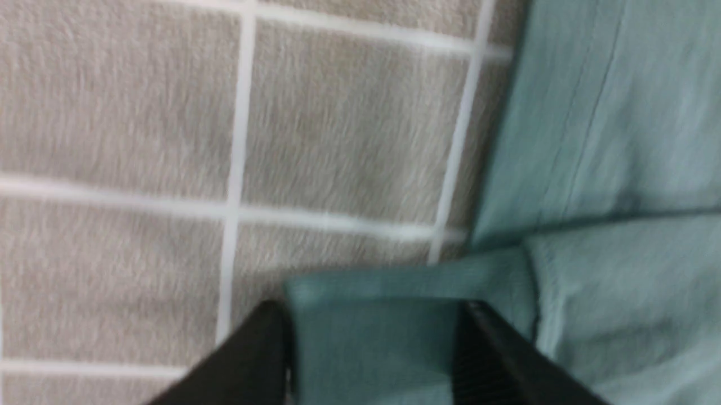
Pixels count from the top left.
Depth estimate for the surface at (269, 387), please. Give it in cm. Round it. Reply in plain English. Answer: The distance from the camera to the surface at (269, 387) is 10 centimeters.
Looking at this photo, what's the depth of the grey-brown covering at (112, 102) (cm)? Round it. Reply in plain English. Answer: The range from the camera to the grey-brown covering at (112, 102) is 10 centimeters.
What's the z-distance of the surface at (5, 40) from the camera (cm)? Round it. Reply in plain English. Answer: The depth of the surface at (5, 40) is 10 centimeters.
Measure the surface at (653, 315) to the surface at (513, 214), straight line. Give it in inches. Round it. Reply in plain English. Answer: From the surface at (653, 315) to the surface at (513, 214) it is 2 inches.
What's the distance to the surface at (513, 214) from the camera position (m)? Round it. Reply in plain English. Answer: The depth of the surface at (513, 214) is 0.12 meters.
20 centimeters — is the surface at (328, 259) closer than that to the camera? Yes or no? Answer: yes
